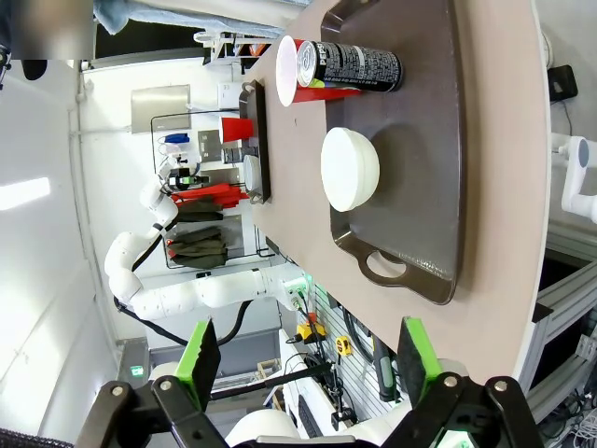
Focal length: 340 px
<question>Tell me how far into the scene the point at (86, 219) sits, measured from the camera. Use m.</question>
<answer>Looks like 3.816 m.</answer>
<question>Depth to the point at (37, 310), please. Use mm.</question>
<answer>The camera is 2380 mm from the point at (37, 310).</answer>
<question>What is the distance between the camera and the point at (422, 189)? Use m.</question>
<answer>Its depth is about 0.366 m.</answer>
